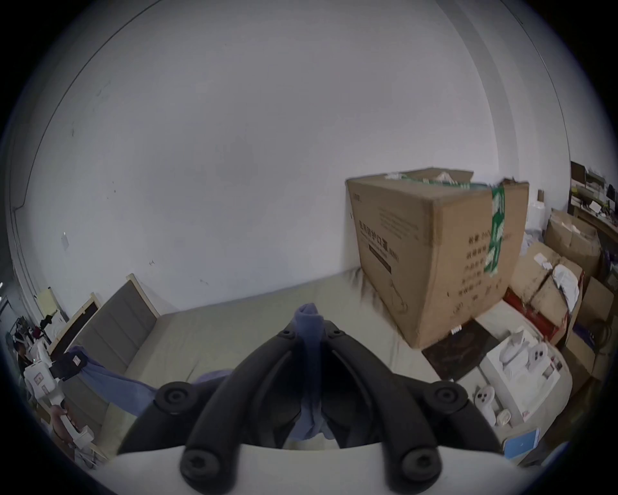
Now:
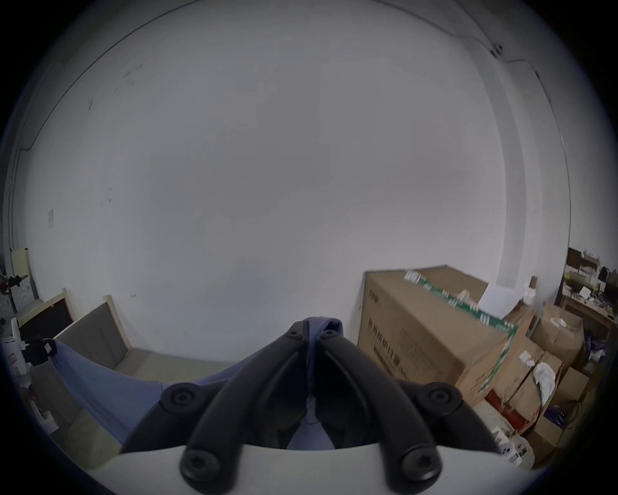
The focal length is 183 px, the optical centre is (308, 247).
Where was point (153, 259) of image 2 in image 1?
[159, 223]
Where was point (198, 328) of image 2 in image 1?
[209, 272]
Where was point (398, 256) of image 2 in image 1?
[377, 161]
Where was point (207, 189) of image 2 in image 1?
[189, 146]
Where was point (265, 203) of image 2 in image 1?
[239, 140]
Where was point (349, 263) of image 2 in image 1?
[328, 174]
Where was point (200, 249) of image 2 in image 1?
[195, 197]
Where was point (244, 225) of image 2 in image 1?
[226, 164]
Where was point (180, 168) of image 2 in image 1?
[164, 139]
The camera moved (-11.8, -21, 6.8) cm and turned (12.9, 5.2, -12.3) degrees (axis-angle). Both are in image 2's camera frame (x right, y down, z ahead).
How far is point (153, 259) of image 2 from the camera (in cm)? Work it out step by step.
Match in image 1: (159, 223)
Lens distortion: too large to triangulate
Depth ≈ 69.2 cm
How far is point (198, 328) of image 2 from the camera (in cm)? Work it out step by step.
Match in image 1: (209, 272)
Lens distortion: too large to triangulate
Depth ≈ 78.7 cm
